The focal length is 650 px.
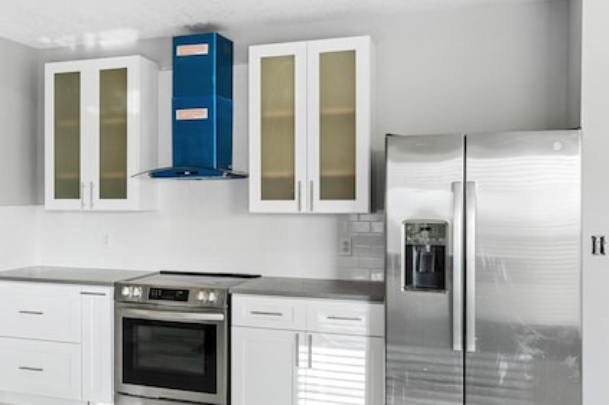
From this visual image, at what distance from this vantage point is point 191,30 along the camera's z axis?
14.8 feet

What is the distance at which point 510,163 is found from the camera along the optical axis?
3.34 meters

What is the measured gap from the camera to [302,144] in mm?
4164

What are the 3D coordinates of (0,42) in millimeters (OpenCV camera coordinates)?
(-2255, -1192, 4654)

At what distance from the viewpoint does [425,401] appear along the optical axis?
346 centimetres

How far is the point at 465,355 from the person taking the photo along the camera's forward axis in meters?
3.38

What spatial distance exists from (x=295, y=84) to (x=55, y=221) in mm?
2278

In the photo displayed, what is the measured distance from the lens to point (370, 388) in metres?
3.71

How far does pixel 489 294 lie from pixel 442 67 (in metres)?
1.57

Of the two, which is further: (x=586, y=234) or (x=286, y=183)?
(x=286, y=183)

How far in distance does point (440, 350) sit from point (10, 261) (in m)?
3.19

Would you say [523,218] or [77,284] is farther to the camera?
[77,284]

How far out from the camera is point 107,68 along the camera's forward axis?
4.58 meters

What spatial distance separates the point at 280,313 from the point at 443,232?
42.6 inches

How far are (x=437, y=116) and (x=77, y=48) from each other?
2.77m

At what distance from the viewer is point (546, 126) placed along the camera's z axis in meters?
4.06

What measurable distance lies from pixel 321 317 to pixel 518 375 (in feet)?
3.56

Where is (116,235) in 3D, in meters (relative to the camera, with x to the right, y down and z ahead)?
(-1.44, 0.25, 4.88)

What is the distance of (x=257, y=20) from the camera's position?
171 inches

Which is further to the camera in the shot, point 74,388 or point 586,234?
point 74,388

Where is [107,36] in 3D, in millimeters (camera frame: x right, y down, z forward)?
(-1443, -1218, 4662)
